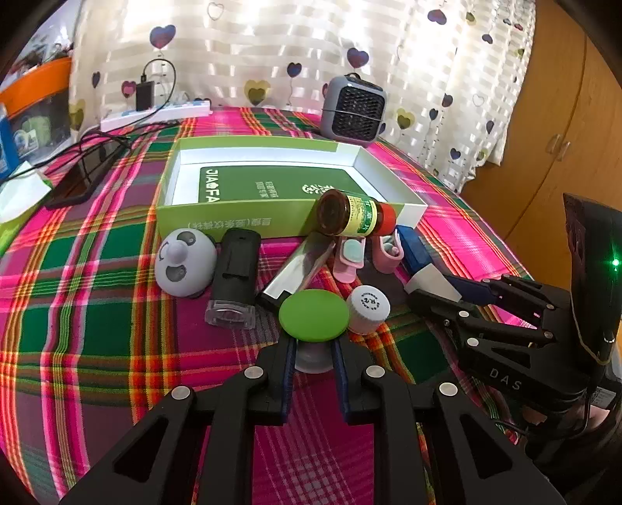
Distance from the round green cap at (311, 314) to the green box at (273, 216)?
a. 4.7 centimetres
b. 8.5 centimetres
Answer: b. 8.5 centimetres
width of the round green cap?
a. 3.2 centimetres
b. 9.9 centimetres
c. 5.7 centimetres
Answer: a. 3.2 centimetres
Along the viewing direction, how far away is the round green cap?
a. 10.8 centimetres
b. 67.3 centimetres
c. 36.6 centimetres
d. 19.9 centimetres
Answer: a. 10.8 centimetres
